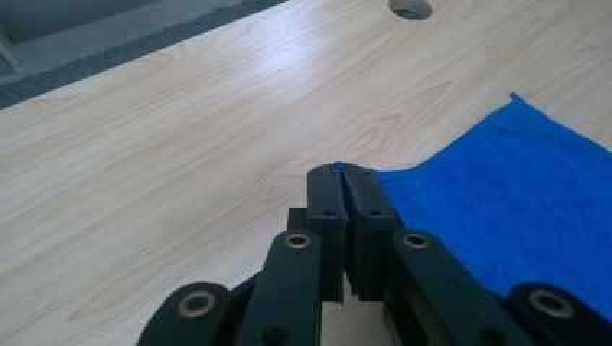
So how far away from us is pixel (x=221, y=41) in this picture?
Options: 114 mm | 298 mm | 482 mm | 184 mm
298 mm
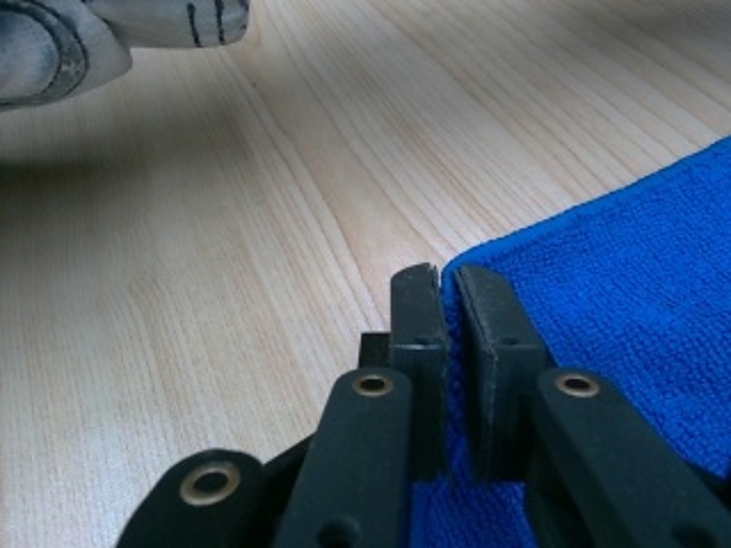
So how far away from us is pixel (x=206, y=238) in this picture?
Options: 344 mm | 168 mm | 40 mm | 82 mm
168 mm
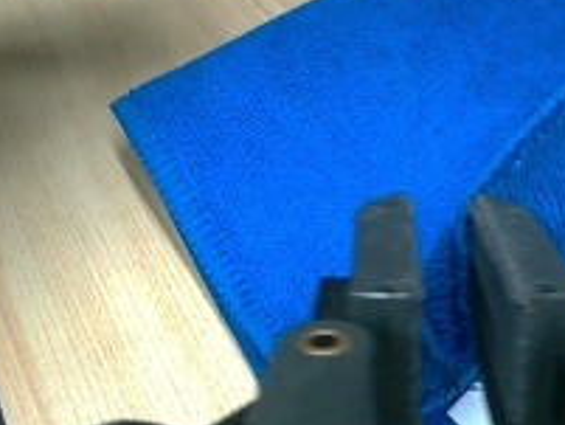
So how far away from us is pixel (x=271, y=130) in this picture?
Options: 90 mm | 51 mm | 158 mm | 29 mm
158 mm
